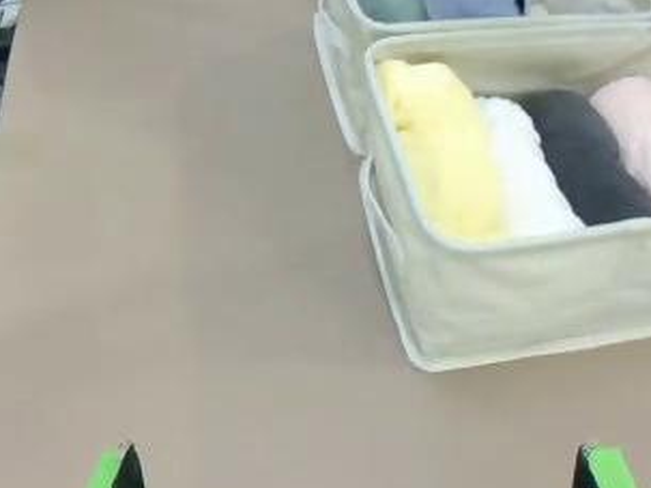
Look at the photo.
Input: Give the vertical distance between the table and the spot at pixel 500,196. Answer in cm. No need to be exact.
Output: approx. 10 cm
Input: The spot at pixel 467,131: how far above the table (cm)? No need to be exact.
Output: approx. 11 cm
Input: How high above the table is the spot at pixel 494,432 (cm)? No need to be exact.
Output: approx. 0 cm
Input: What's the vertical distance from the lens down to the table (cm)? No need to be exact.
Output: approx. 51 cm
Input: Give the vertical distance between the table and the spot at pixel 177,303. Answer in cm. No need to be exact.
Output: approx. 0 cm
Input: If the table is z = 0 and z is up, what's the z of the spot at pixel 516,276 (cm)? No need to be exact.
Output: approx. 11 cm
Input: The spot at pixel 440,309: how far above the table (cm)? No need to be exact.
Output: approx. 8 cm
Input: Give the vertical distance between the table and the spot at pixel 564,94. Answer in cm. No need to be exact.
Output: approx. 7 cm
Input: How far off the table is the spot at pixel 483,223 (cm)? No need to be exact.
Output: approx. 10 cm
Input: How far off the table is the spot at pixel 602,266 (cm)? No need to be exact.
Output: approx. 11 cm
